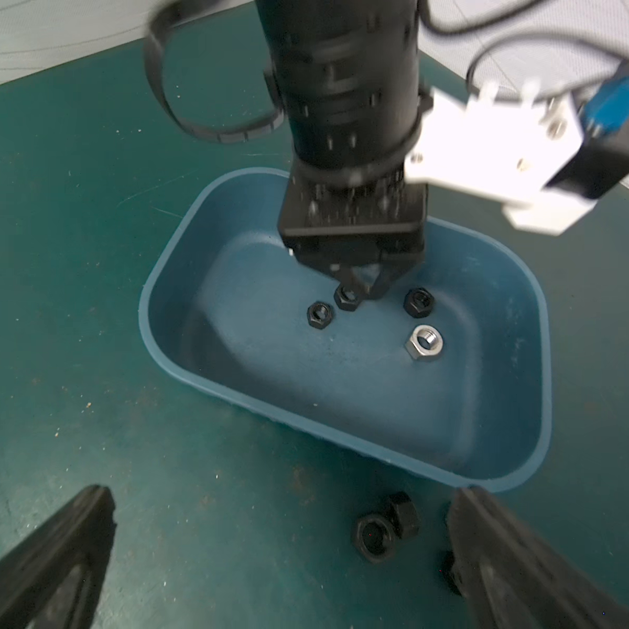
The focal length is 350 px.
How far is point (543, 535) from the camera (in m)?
0.231
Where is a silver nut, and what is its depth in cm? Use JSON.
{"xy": [425, 343], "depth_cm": 28.1}
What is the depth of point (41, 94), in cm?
40.7
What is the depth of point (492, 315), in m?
0.288
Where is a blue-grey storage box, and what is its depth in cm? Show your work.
Pixel: (154, 326)
Endpoints: (166, 246), (551, 393)
Size in the image = √((551 - 166)² + (393 - 246)²) = 412 px
Actual size ≈ 25.1 cm
Depth = focal length · actual size / size in the image = 350 · 25.1 / 412 = 21.3 cm
